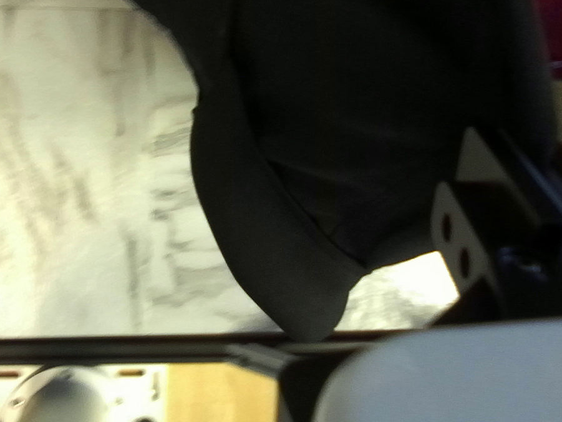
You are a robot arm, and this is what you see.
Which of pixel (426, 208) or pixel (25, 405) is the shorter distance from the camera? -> Pixel (426, 208)
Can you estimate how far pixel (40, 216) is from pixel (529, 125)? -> 55.5 cm
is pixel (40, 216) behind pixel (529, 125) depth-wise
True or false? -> True
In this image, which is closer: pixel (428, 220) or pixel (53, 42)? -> Pixel (428, 220)
